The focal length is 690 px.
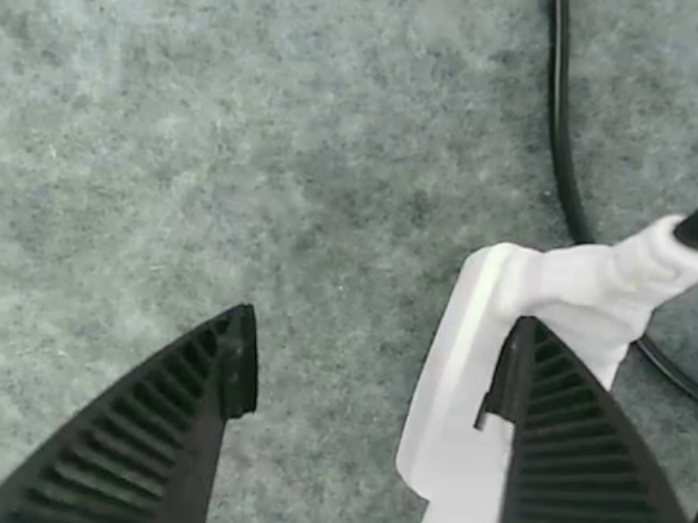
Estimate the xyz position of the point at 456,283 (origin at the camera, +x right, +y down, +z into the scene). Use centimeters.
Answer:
(2.3, 0.5, 15.0)

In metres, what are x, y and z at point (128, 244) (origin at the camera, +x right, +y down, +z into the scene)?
(-0.047, -0.004, 0.146)

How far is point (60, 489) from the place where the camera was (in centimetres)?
8.4

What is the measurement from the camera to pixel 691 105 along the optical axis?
0.487ft

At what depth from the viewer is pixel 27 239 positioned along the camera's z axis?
0.145 metres

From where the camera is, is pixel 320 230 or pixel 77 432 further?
pixel 320 230

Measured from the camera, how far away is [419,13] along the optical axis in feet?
0.468

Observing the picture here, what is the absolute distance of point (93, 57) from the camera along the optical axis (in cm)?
14.0

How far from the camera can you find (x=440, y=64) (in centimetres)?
14.4

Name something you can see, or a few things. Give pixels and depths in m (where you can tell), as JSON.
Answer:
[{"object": "black cord", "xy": [559, 79]}, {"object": "white connector", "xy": [464, 383], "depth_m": 0.137}]

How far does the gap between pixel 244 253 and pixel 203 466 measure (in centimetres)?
5.5

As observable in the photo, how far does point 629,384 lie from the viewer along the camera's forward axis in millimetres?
155

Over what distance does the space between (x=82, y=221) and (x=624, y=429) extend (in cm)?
10.9

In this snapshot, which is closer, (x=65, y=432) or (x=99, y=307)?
(x=65, y=432)

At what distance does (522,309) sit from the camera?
0.416 ft

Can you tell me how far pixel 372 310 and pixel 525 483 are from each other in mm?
64

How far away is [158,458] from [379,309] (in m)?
0.068
